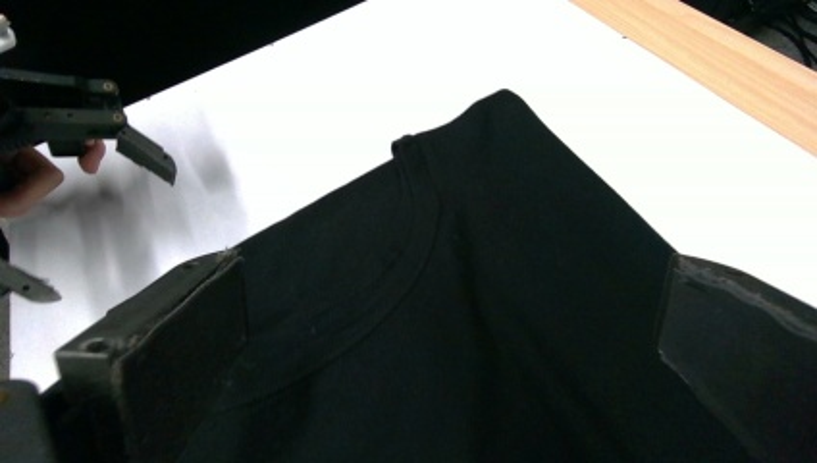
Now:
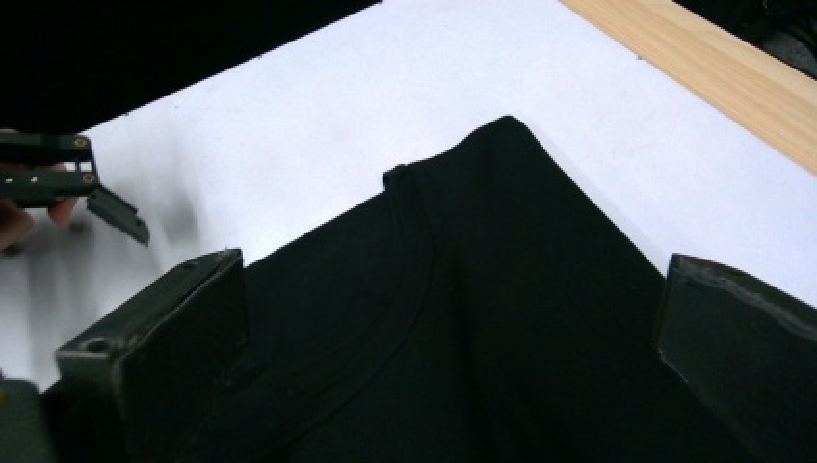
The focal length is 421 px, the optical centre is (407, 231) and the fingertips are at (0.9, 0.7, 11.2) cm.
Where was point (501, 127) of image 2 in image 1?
[498, 100]
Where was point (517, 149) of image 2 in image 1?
[514, 119]
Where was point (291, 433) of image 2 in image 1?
[316, 364]
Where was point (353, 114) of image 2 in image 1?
[363, 91]
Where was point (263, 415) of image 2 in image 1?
[289, 350]
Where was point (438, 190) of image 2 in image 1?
[442, 156]
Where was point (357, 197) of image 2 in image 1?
[368, 165]
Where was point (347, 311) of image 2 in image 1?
[362, 262]
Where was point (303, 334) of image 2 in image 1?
[322, 283]
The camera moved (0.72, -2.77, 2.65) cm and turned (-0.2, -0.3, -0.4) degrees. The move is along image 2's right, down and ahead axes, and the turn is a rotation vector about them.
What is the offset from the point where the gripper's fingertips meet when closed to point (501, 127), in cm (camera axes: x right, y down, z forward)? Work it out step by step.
Same point in image 1: (498, 100)
Lens distortion: small
Corrected for the turn = (498, 100) rotated by (0.2, 0.3, 0.4) degrees = (501, 99)
Parallax in y = 99 - 127 = -28 px
Pixels from centre = 99 - 231 = -132 px
Depth = (focal length * move down - pixels from centre * move ahead) / parallax = (421 * (-2.77) - (-132) * 2.65) / (-28) = (-1166.17 - (-349.8)) / (-28) = -816.37 / (-28) = 29.2 cm
Right of the camera = (x - centre x) * depth / focal length = (501 - 407) * 29.2 / 421 = 6.5 cm
Down from the camera = (y - centre y) * depth / focal length = (127 - 231) * 29.2 / 421 = -7.2 cm
Offset = (right, down, depth) - fingertips = (6.5, -7.2, 29.2) - (0.9, 0.7, 11.2) = (5.6, -7.9, 18.0) cm
Between the fingers? no
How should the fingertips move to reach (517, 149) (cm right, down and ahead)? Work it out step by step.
Same point in image 1: (514, 119)
Lens distortion: small
Corrected for the turn = (514, 119) rotated by (0.2, 0.3, 0.4) degrees = (517, 118)
Parallax in y = 118 - 149 = -31 px
Pixels from centre = 118 - 231 = -113 px
Depth = (focal length * move down - pixels from centre * move ahead) / parallax = (421 * (-2.77) - (-113) * 2.65) / (-31) = (-1166.17 - (-299.45)) / (-31) = -866.72 / (-31) = 28.0 cm
Right of the camera = (x - centre x) * depth / focal length = (517 - 407) * 28.0 / 421 = 7.3 cm
Down from the camera = (y - centre y) * depth / focal length = (149 - 231) * 28.0 / 421 = -5.5 cm
Offset = (right, down, depth) - fingertips = (7.3, -5.5, 28.0) - (0.9, 0.7, 11.2) = (6.4, -6.2, 16.8) cm
Between the fingers? no
